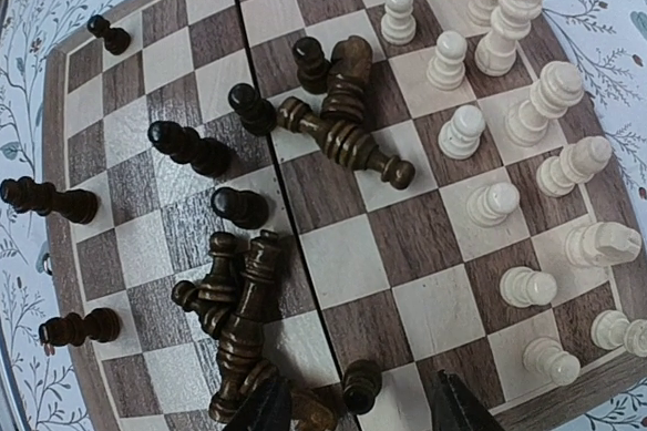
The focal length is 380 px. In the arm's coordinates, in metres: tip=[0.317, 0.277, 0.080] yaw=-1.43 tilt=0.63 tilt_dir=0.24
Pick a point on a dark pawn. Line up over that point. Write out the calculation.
Dark pawn: at (116, 41)
Where the gripper would land: (367, 362)
Offset right in the picture ~ -0.133 m
Offset up in the picture ~ 0.154 m
Picture right, in the arm's axes = (cos(yaw), sin(yaw)) = (cos(-1.43), sin(-1.43)) = (0.140, -0.990)
Picture up, in the arm's axes = (-sin(yaw), cos(yaw)) = (0.990, 0.140)
Move = offset right * picture right + offset up * picture up = -0.133 * (0.140, -0.990) + 0.154 * (0.990, 0.140) = (0.134, 0.153) m
Goal = tip + move = (0.317, 0.277) + (0.134, 0.153) = (0.451, 0.430) m
Length of the move = sqrt(0.134**2 + 0.153**2) = 0.203 m
Lined up already (within 0.02 m)? 0.203 >= 0.02, so no
